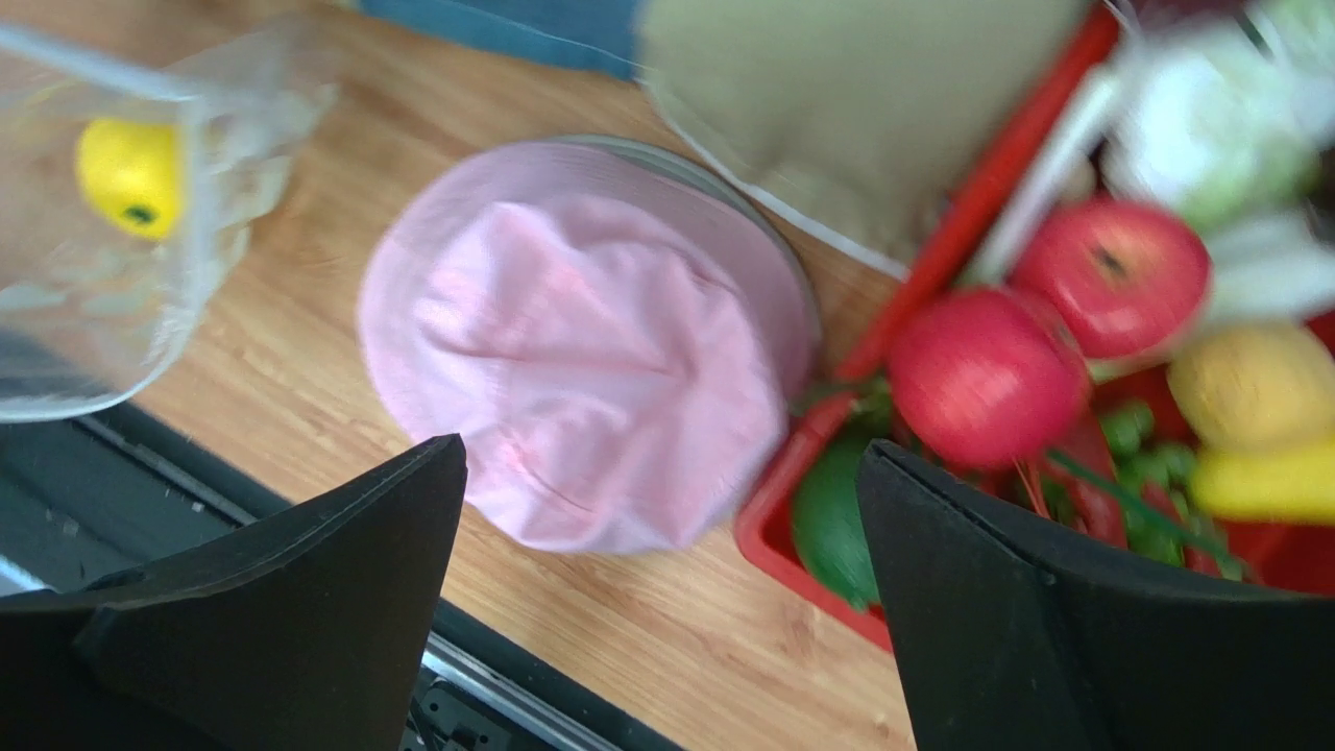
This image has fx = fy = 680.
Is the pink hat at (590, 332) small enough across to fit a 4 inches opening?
no
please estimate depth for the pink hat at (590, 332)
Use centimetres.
About 31 centimetres from the camera.
